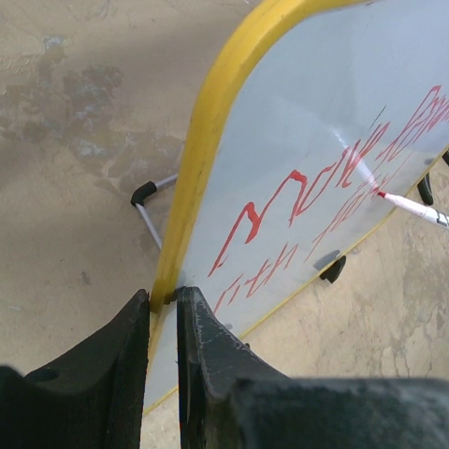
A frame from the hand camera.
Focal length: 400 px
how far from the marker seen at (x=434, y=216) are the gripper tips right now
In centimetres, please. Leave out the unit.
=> 22.5
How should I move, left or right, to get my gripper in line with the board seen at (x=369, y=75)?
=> right
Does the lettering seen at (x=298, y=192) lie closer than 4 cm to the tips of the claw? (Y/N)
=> N
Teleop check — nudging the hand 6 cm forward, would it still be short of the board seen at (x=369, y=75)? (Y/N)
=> N
